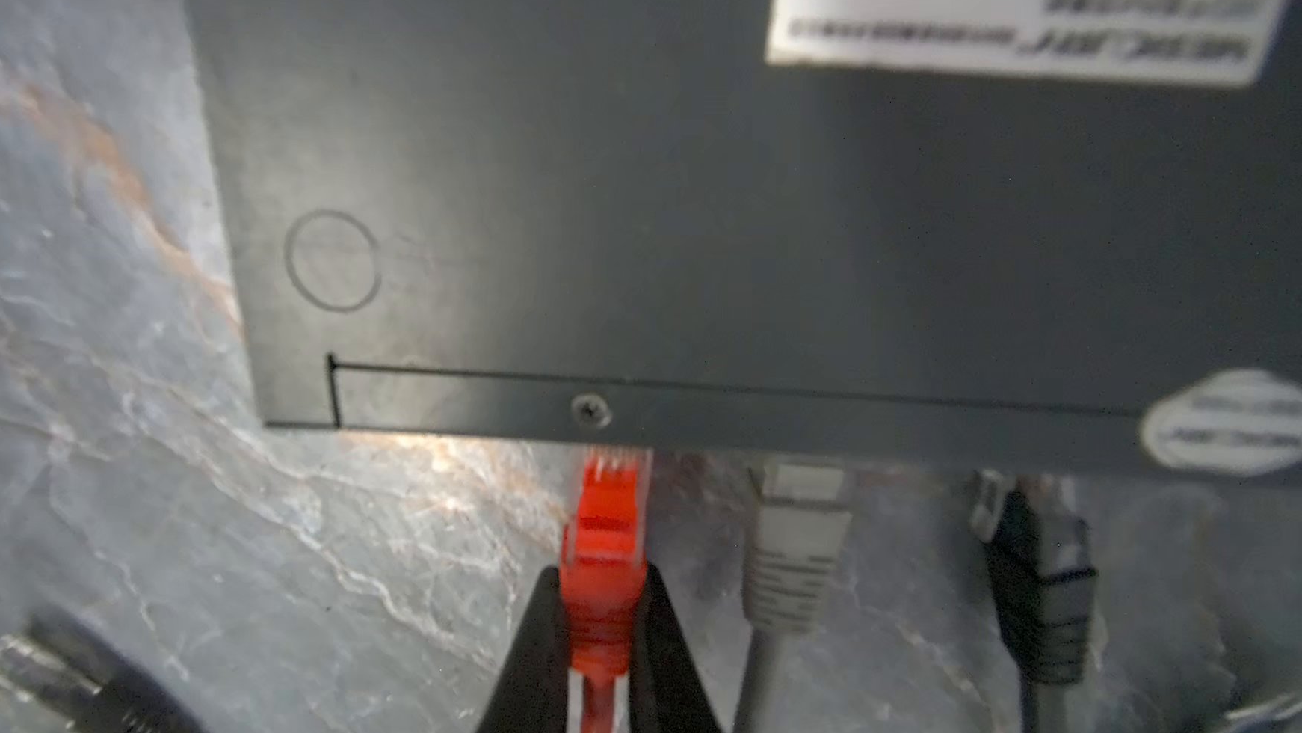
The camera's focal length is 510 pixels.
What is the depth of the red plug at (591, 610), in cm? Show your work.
Physical span ≈ 1.1 cm
Edge pixels: (565, 609), (633, 612)
Apparent span = √((633 − 565)² + (612 − 609)²) = 68 px
Depth = focal length × physical span ÷ apparent span = 510 × 1.1 ÷ 68 = 8.2 cm
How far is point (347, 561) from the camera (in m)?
0.102
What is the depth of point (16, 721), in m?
0.103
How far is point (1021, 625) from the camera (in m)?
0.086
